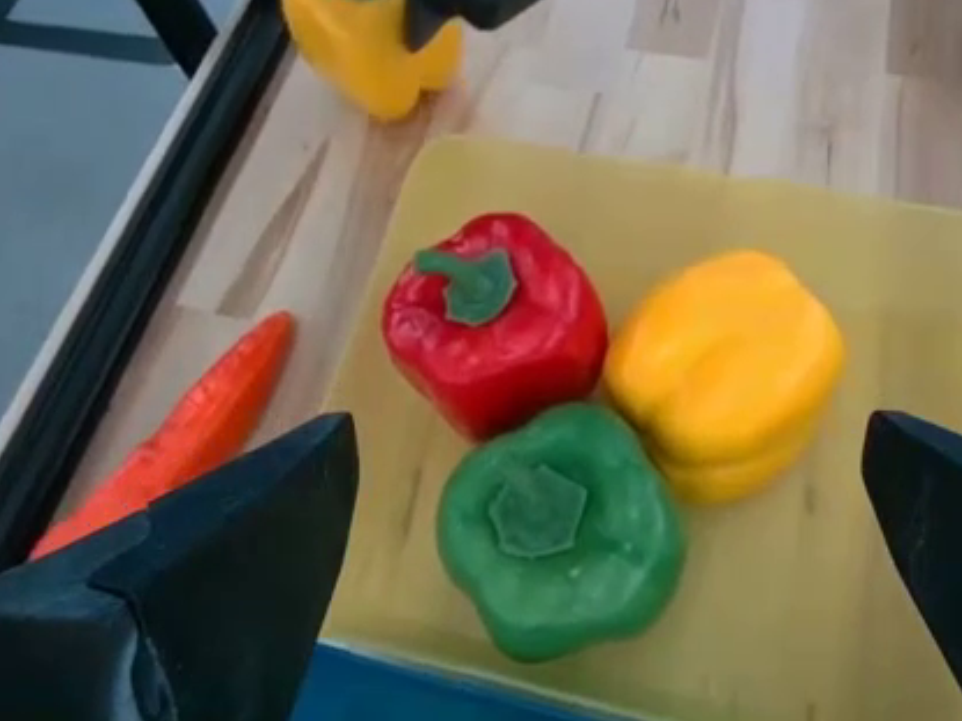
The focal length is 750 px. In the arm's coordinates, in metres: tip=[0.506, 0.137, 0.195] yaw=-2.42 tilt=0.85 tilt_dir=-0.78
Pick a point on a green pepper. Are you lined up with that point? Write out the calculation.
Green pepper: pixel (555, 527)
Spot straight below the gripper: (612, 586)
Gap right in the image ≈ -0.017 m
Gap up in the image ≈ 0.017 m
Image right, in the arm's axes = (cos(yaw), sin(yaw)) = (cos(-2.42), sin(-2.42)) = (-0.751, -0.661)
Image up, in the arm's axes = (-sin(yaw), cos(yaw)) = (0.661, -0.751)
Move = gap right * image right + gap up * image up = -0.017 * (-0.751, -0.661) + 0.017 * (0.661, -0.751) = (0.024, -0.002) m
New position = tip + move = (0.506, 0.137) + (0.024, -0.002) = (0.530, 0.135) m
Distance to move = sqrt(0.024^2 + (-0.002)^2) = 0.024 m
Lined up (within 0.02 m)? 0.024 >= 0.02, so no
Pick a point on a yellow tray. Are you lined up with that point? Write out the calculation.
Yellow tray: pixel (953, 337)
Spot straight below the gripper: (612, 586)
Gap right in the image ≈ 0.148 m
Gap up in the image ≈ 0.109 m
Image right, in the arm's axes = (cos(yaw), sin(yaw)) = (cos(-2.42), sin(-2.42)) = (-0.751, -0.661)
Image up, in the arm's axes = (-sin(yaw), cos(yaw)) = (0.661, -0.751)
Move = gap right * image right + gap up * image up = 0.148 * (-0.751, -0.661) + 0.109 * (0.661, -0.751) = (-0.039, -0.180) m
New position = tip + move = (0.506, 0.137) + (-0.039, -0.180) = (0.467, -0.043) m
Distance to move = sqrt((-0.039)^2 + (-0.180)^2) = 0.184 m
Lined up (within 0.02 m)? 0.184 >= 0.02, so no
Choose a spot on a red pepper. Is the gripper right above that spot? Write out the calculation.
Red pepper: pixel (487, 323)
Spot straight below the gripper: (612, 586)
Gap right in the image ≈ -0.038 m
Gap up in the image ≈ 0.083 m
Image right, in the arm's axes = (cos(yaw), sin(yaw)) = (cos(-2.42), sin(-2.42)) = (-0.751, -0.661)
Image up, in the arm's axes = (-sin(yaw), cos(yaw)) = (0.661, -0.751)
Move = gap right * image right + gap up * image up = -0.038 * (-0.751, -0.661) + 0.083 * (0.661, -0.751) = (0.083, -0.037) m
New position = tip + move = (0.506, 0.137) + (0.083, -0.037) = (0.589, 0.100) m
Distance to move = sqrt(0.083^2 + (-0.037)^2) = 0.091 m
Lined up (within 0.02 m)? 0.091 >= 0.02, so no
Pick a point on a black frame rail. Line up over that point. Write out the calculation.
Black frame rail: pixel (191, 172)
Spot straight below the gripper: (612, 586)
Gap right in the image ≈ -0.200 m
Gap up in the image ≈ 0.208 m
Image right, in the arm's axes = (cos(yaw), sin(yaw)) = (cos(-2.42), sin(-2.42)) = (-0.751, -0.661)
Image up, in the arm's axes = (-sin(yaw), cos(yaw)) = (0.661, -0.751)
Move = gap right * image right + gap up * image up = -0.200 * (-0.751, -0.661) + 0.208 * (0.661, -0.751) = (0.288, -0.024) m
New position = tip + move = (0.506, 0.137) + (0.288, -0.024) = (0.794, 0.113) m
Distance to move = sqrt(0.288^2 + (-0.024)^2) = 0.289 m
Lined up before the move (within 0.02 m)? 0.289 >= 0.02, so no
